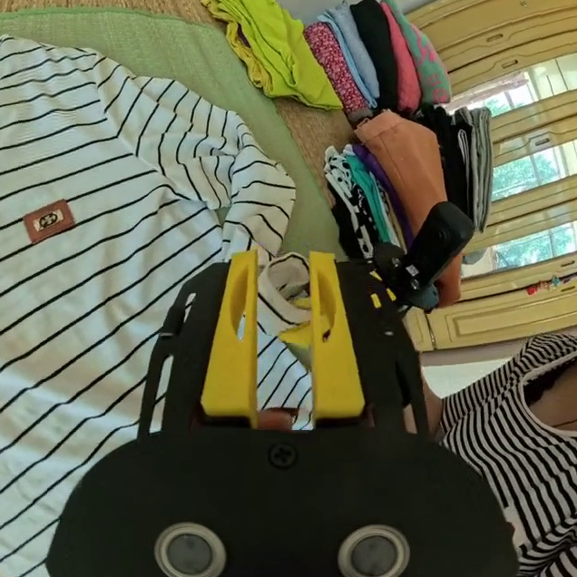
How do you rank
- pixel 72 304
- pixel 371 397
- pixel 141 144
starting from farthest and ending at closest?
pixel 141 144 → pixel 72 304 → pixel 371 397

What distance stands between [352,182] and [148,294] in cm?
49.7

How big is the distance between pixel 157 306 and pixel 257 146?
0.805 ft

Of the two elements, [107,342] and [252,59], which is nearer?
[107,342]

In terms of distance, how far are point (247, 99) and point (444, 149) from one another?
2.292ft

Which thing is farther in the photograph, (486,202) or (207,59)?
(486,202)

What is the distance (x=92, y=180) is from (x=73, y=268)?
0.090 metres

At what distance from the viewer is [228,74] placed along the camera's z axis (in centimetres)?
36.0

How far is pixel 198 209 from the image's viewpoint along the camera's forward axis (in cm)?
28.0

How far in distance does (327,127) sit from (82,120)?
2.027ft

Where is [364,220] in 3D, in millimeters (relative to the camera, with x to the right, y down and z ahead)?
(174, -152, 557)

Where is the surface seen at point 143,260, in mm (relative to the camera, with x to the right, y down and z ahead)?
(-145, -26, 231)

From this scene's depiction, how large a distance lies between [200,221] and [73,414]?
0.785 ft

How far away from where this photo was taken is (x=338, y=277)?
0.344 feet

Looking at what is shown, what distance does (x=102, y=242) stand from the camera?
200 mm

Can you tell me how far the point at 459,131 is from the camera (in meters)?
0.653

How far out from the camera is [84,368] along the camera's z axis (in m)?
0.174

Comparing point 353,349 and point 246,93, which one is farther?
point 246,93

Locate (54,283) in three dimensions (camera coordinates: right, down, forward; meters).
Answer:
(-0.201, 0.001, 0.164)

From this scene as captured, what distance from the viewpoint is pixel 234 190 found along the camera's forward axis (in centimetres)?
29.7

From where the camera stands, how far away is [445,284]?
53.3 centimetres

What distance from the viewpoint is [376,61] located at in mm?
625

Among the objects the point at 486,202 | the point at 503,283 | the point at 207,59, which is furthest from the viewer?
the point at 503,283
